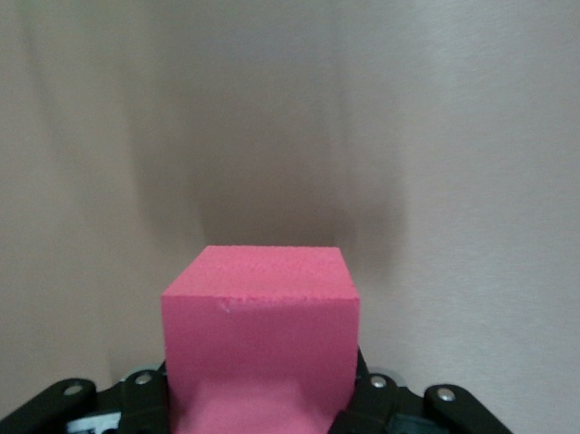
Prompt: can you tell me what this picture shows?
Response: a pink block sits between the black jaws of a gripper, in front of a plain, slightly shiny greyish-beige surface.

Prompt: Range to point <294, 416>?
Response: Roughly 4.4 inches from the viewpoint.

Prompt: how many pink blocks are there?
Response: just one

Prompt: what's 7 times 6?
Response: 42

Prompt: I need to know which of point <172, 356> and point <401, 70> is farther from the camera.
Response: Point <401, 70> is the farther one.

Prompt: How far off is the red block near <260, 340> from whoever took this picture?
Response: Depth: 4.2 inches.

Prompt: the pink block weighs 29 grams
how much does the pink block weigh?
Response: 29 grams

Prompt: Is point <158, 357> or point <291, 350> the nearer one?
Response: Point <291, 350>, I think.

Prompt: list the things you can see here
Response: pink block, black gripper, greyish surface

